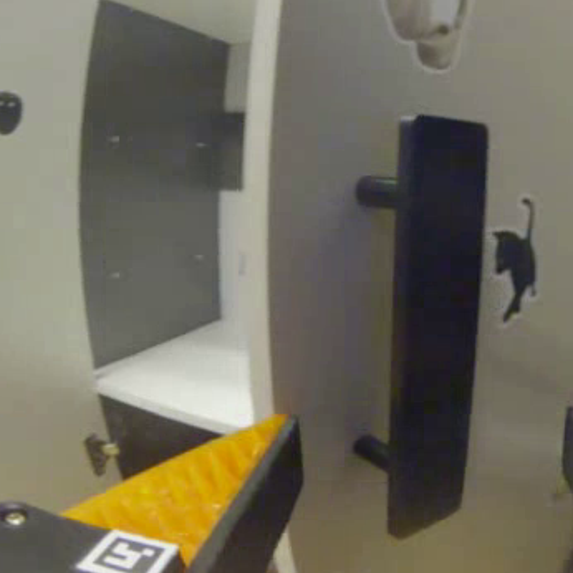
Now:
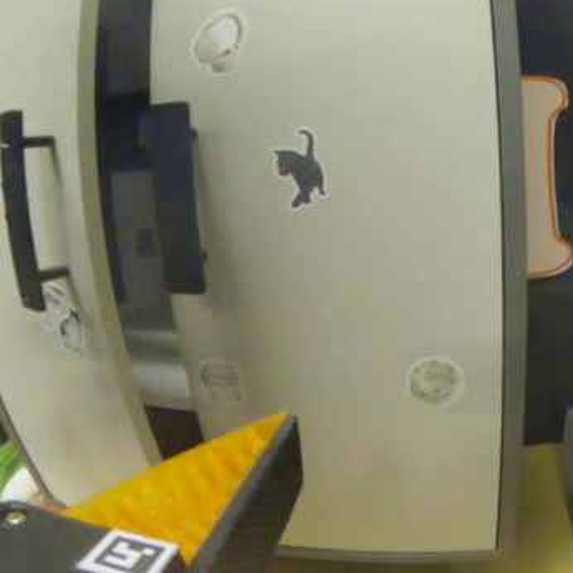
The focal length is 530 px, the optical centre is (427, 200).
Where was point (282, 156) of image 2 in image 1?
moved
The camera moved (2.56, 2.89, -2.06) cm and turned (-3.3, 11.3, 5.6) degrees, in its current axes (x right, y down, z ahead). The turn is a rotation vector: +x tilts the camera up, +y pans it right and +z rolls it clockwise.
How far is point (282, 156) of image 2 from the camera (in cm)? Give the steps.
Match in image 1: it moved, so can't triangulate
Estimated depth ≈ 35.4 cm
